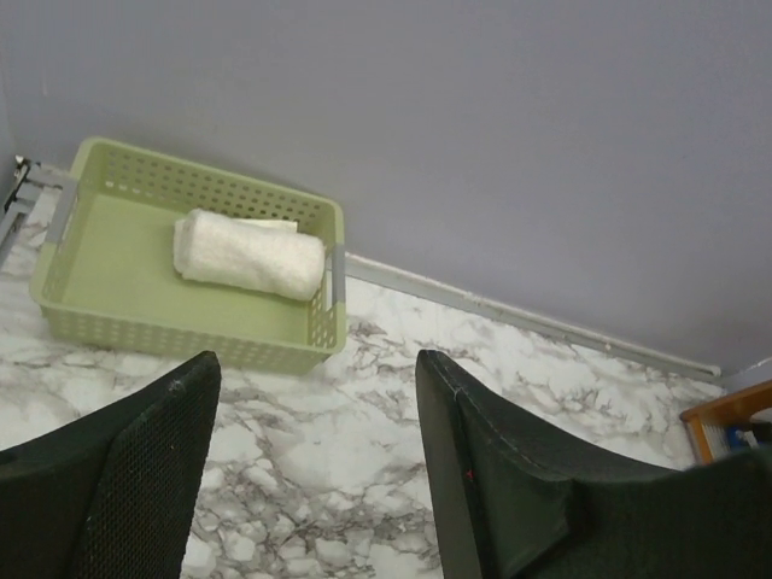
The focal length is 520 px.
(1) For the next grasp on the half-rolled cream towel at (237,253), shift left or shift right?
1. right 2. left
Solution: 2
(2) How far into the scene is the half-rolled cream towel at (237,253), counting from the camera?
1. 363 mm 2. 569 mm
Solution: 2
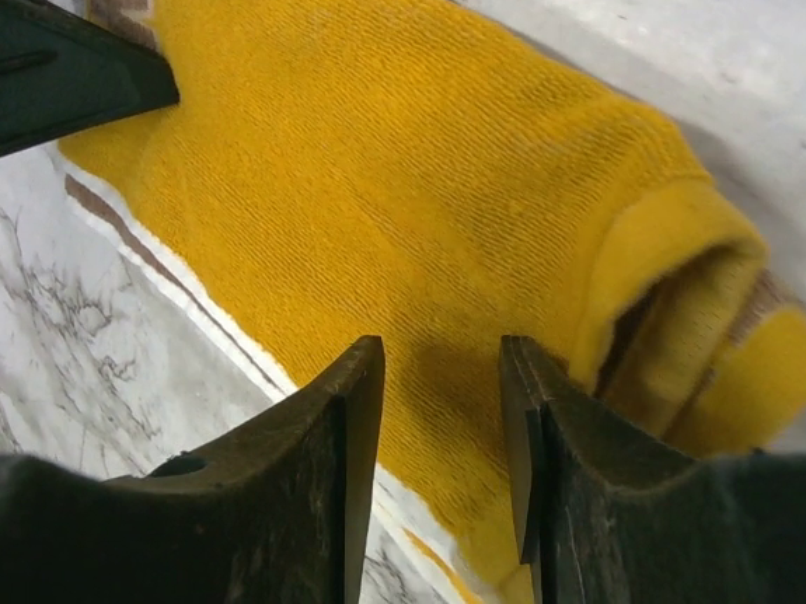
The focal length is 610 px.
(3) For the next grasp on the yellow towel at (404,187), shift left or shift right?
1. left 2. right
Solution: 1
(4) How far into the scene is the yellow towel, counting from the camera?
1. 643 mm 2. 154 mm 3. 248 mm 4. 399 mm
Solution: 2
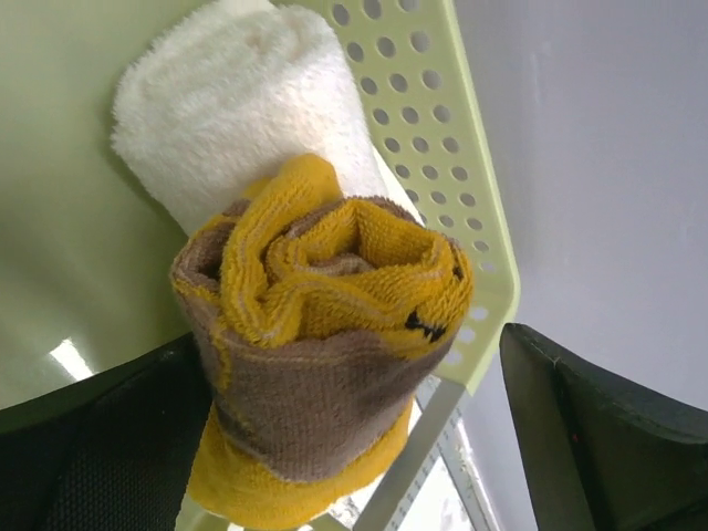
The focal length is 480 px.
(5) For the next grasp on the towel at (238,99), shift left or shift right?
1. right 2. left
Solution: 2
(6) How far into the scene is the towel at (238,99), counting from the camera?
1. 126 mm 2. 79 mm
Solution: 1
